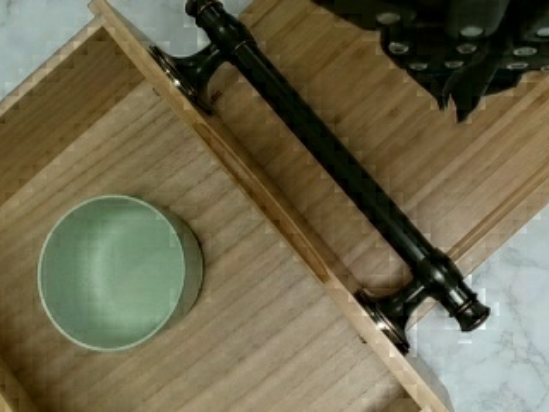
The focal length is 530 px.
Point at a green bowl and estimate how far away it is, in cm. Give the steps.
Location: (110, 272)
Edges: (120, 196), (120, 349)
Size in the image = 349 - 196 = 153 px
Physical size: about 11.3 cm
Depth = focal length * physical size / size in the image = 530 * 11.3 / 153 = 39.1 cm
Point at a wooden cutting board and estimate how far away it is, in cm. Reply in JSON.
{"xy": [508, 162], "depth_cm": 43.7}
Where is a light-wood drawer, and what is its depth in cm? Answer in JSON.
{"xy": [261, 327], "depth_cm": 42.4}
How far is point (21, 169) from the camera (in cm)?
43.2
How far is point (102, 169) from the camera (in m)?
0.44
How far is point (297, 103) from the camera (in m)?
0.39
